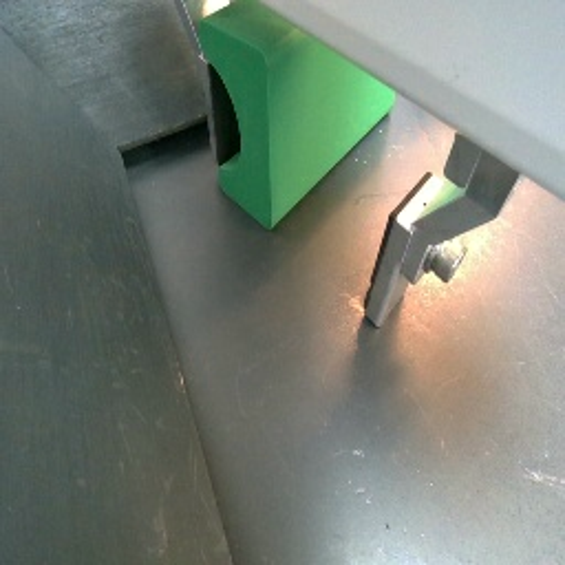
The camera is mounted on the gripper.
Tell me the distance from the viewpoint to the point at x=91, y=310. (in cm) Reply in plain English. Somewhere near 9.8 cm.
Estimate the true distance between the point at x=113, y=519 and the point at x=272, y=389. (in cm) Reply in plain English. It's about 5.7 cm.
So how far away from us is the point at x=515, y=438 in this picture? (in cm) Reply in plain English. That's 10.8 cm.
Is the point at x=135, y=197 at a shallower depth than the point at x=113, y=519? Answer yes or no. no
What's the range from the camera to the point at x=272, y=389? (in cm) Reply in plain English. It's roughly 11.7 cm from the lens.
